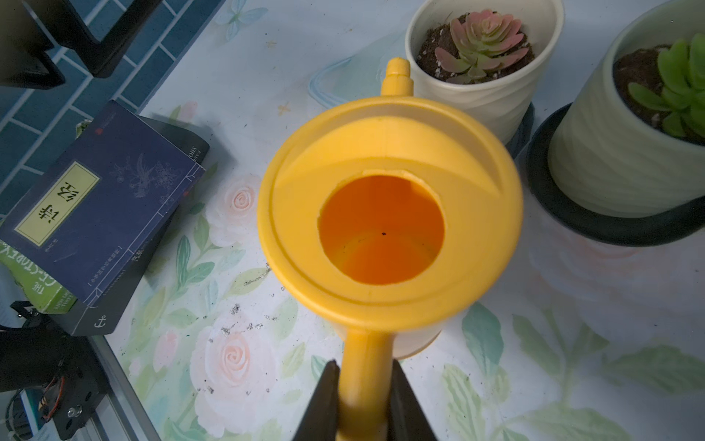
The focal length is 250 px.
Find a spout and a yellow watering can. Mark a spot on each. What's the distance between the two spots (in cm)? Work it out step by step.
Spout: pixel (397, 65), depth ≈ 11.4 cm
Yellow watering can: pixel (363, 160), depth ≈ 9.2 cm
Offset in the image plane ≈ 4.9 cm
Depth offset = 11.4 - 9.2 = 2.2 cm
Distance = √(offset in the image plane² + depth offset²) = √(4.9² + 2.2²) = 5.4 cm
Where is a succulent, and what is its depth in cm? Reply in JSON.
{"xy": [488, 34], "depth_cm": 18.2}
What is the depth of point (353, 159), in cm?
9.2
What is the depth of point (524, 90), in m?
0.173
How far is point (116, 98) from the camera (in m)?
0.496
